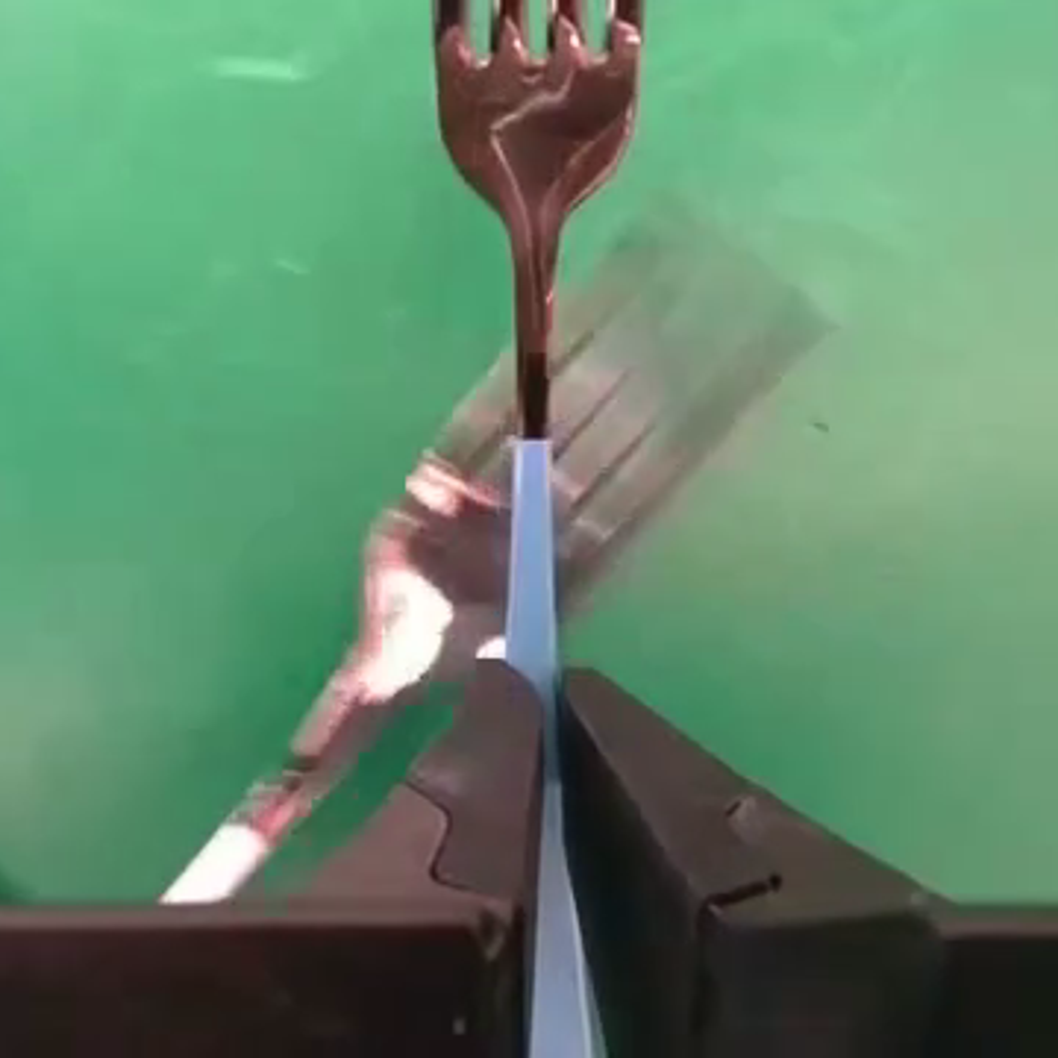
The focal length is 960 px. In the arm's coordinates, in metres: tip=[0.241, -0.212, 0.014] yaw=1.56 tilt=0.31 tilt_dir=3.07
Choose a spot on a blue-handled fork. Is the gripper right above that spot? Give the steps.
Blue-handled fork: at (536, 177)
Where the gripper would land: (531, 669)
Gap right in the picture ≈ -0.003 m
Gap up in the picture ≈ 0.058 m
Picture right, in the arm's axes = (cos(yaw), sin(yaw)) = (cos(1.56), sin(1.56)) = (0.011, 1.000)
Picture up, in the arm's axes = (-sin(yaw), cos(yaw)) = (-1.000, 0.011)
Move = gap right * picture right + gap up * picture up = -0.003 * (0.011, 1.000) + 0.058 * (-1.000, 0.011) = (-0.058, -0.002) m
Goal = tip + move = (0.241, -0.212) + (-0.058, -0.002) = (0.183, -0.214) m
Distance to move = sqrt((-0.058)^2 + (-0.002)^2) = 0.058 m
Lined up (within 0.02 m)? 0.058 >= 0.02, so no
